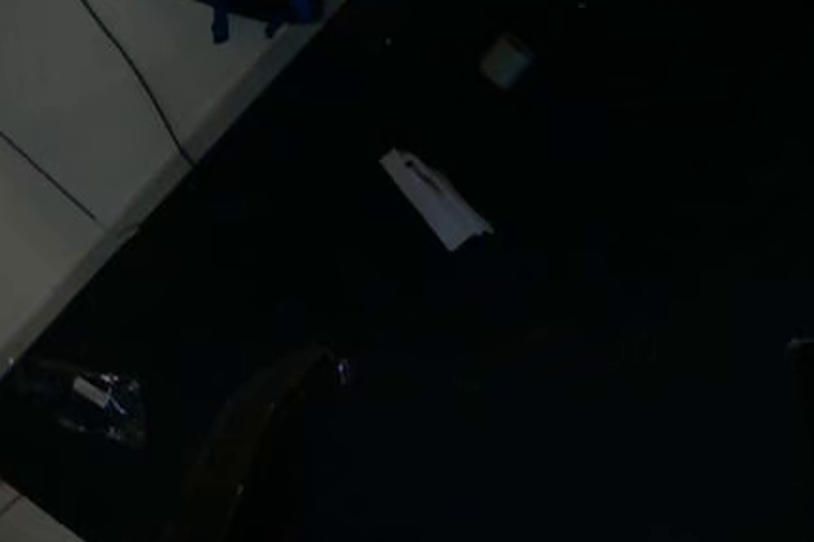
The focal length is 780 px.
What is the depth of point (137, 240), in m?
0.55
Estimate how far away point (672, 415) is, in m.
0.53
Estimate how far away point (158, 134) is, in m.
0.51
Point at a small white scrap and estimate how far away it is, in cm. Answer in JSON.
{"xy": [451, 217], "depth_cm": 49.7}
